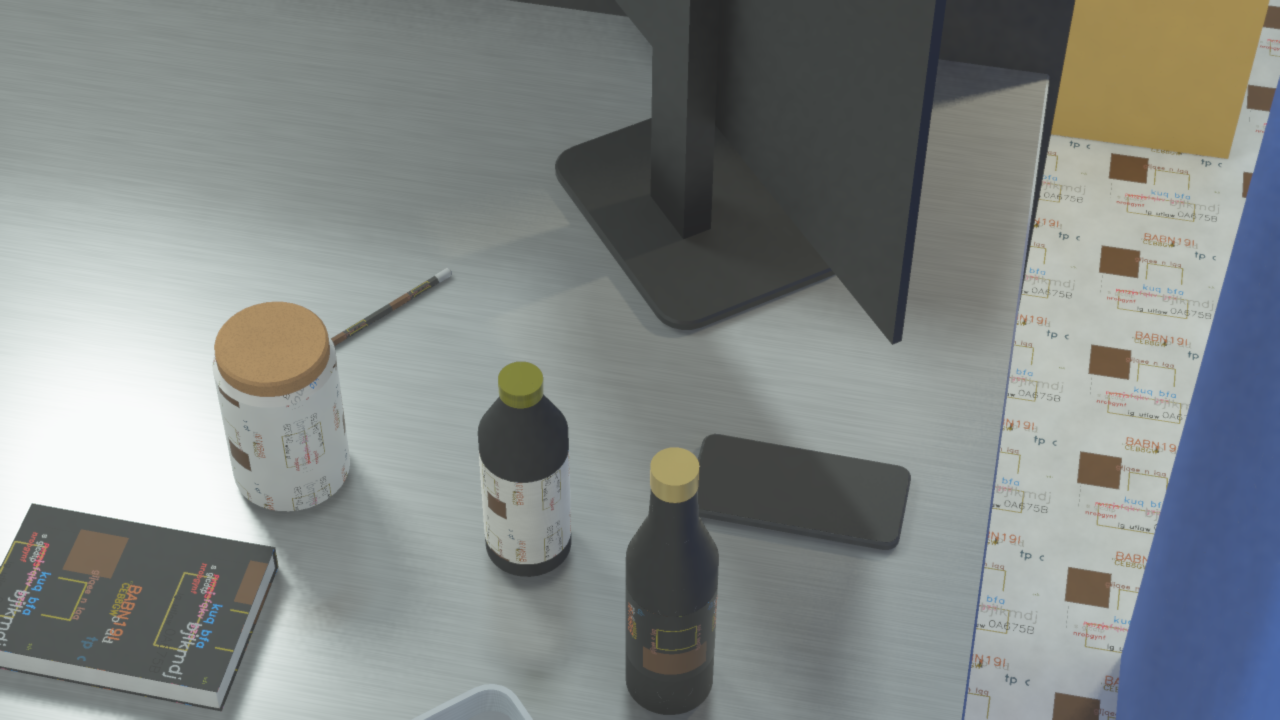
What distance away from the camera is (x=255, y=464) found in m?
1.70

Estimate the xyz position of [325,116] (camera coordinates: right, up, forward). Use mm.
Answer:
(-263, 204, 2017)

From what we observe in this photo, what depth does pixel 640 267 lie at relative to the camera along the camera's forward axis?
6.204ft

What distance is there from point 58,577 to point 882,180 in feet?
2.07

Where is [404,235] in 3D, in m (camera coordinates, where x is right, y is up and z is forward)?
(-0.188, 0.099, 1.927)

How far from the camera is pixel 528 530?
1.67 meters

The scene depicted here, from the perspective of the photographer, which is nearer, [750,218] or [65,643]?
[65,643]

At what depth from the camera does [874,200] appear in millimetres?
1633

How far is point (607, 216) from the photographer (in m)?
1.93

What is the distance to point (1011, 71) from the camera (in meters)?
2.06

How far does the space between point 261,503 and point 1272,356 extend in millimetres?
755

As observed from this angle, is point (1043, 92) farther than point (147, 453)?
Yes

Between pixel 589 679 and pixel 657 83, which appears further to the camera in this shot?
pixel 657 83

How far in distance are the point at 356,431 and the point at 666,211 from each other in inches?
12.46

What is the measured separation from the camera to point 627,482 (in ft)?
5.78

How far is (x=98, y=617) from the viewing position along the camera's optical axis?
1.65 meters

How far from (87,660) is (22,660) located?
0.159ft
